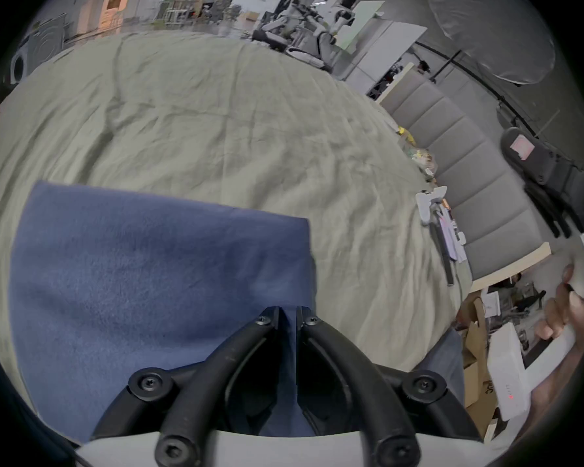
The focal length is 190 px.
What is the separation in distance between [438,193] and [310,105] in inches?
20.93

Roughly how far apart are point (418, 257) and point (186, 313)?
362 mm

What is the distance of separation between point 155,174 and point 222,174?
2.65 inches

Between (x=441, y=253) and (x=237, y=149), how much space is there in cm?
49.3

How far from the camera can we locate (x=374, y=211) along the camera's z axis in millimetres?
279

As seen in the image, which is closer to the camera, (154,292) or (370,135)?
(154,292)

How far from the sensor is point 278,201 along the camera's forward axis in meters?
0.192

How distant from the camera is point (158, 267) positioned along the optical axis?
0.103 m

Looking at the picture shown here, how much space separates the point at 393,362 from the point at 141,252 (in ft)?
0.927

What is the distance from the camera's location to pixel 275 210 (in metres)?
0.186

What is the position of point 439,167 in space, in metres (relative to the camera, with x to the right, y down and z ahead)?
(0.669, -0.293, 0.635)

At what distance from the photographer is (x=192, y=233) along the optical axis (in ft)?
0.389

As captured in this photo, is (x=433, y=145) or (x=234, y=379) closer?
(x=234, y=379)

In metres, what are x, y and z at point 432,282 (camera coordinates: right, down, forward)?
(0.276, 0.098, 0.292)

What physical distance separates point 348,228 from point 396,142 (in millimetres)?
585

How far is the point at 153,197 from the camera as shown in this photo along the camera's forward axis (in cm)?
11.3

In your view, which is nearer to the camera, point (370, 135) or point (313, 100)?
point (313, 100)

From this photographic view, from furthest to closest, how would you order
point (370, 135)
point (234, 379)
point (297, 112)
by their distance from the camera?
point (370, 135) → point (297, 112) → point (234, 379)

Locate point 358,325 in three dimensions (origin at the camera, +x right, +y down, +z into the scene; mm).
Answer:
(71, 98, 174)

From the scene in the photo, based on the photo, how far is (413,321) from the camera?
0.221 m

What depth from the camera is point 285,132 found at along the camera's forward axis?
255 millimetres

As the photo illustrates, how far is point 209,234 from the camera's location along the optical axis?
0.124m

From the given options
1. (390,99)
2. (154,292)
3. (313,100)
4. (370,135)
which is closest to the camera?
(154,292)
